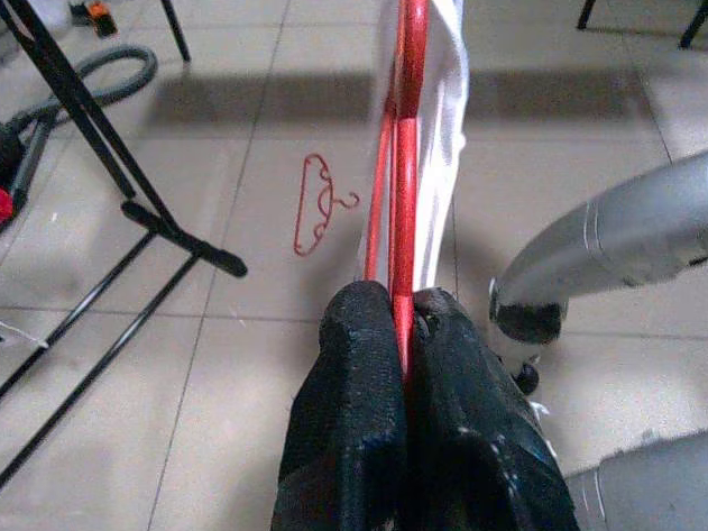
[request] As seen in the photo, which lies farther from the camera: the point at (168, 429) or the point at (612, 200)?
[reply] the point at (168, 429)
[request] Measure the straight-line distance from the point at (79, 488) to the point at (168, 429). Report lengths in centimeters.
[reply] 18.4 cm
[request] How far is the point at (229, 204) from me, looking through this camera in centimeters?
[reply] 117.8 cm
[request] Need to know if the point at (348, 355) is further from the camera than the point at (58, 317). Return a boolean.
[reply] false
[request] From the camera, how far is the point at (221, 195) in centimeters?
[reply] 119.5 cm
